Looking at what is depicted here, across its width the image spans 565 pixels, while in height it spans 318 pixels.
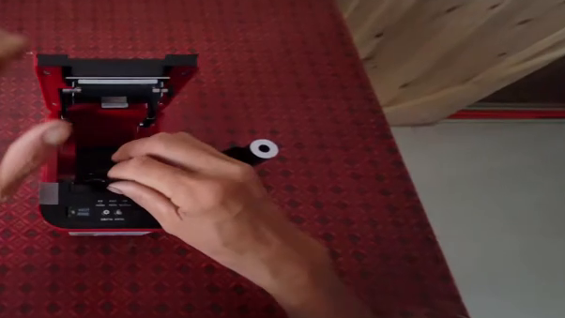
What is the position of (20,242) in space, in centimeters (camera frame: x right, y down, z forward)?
(-23.2, 11.2, 23.1)

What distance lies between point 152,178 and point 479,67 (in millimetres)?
1370

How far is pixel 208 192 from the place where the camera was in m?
0.174

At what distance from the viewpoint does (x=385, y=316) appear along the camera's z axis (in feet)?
1.372

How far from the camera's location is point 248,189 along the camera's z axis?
193mm

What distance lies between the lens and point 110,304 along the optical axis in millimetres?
257

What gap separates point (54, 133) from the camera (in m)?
0.126

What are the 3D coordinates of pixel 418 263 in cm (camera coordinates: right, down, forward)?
(13.5, 15.7, 47.2)

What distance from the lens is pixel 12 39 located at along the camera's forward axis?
112 millimetres

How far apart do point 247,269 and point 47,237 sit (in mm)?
200

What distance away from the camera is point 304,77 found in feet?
1.738

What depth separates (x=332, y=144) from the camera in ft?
1.628

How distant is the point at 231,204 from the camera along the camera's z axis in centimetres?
18.2

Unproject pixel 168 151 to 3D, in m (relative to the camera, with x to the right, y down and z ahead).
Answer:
(-0.057, -0.009, 0.189)
